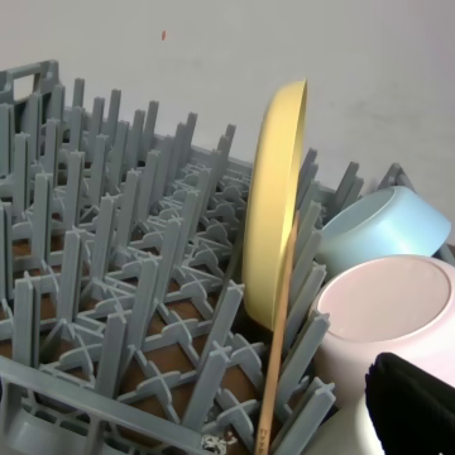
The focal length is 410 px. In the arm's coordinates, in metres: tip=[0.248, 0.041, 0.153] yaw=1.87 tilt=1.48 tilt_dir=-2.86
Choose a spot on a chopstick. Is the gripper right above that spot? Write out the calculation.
Chopstick: at (273, 370)
Where the gripper would land: below the image
Gap right in the image: about 0.087 m
Gap up in the image: about 0.115 m
Image right, in the arm's axes = (cos(yaw), sin(yaw)) = (cos(1.87), sin(1.87)) = (-0.295, 0.956)
Image up, in the arm's axes = (-sin(yaw), cos(yaw)) = (-0.956, -0.295)
Move = gap right * image right + gap up * image up = 0.087 * (-0.295, 0.956) + 0.115 * (-0.956, -0.295) = (-0.136, 0.049) m
Goal = tip + move = (0.248, 0.041) + (-0.136, 0.049) = (0.112, 0.090) m
Distance to move = sqrt((-0.136)^2 + 0.049^2) = 0.145 m
Lined up (within 0.02 m)? 0.145 >= 0.02, so no
